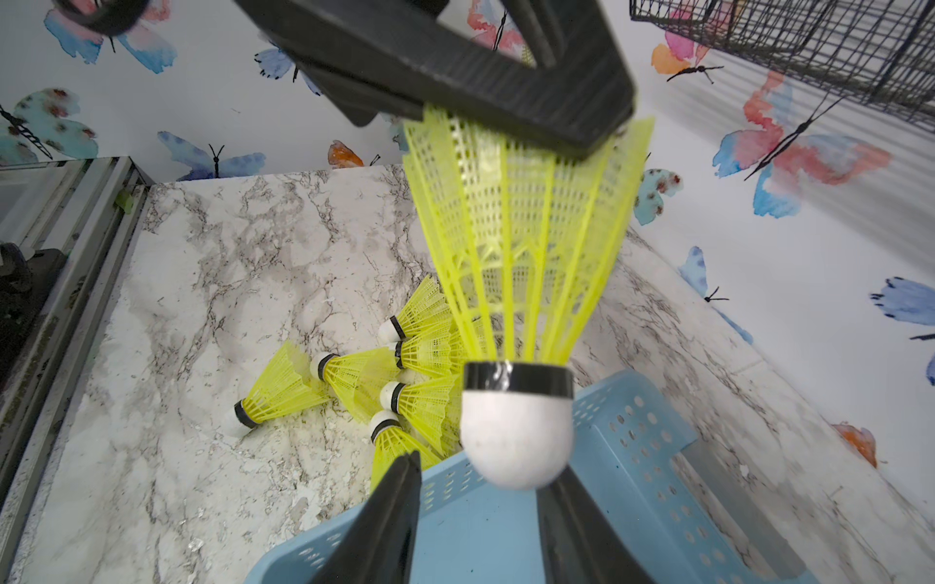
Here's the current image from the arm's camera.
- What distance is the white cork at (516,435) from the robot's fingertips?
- 39 millimeters
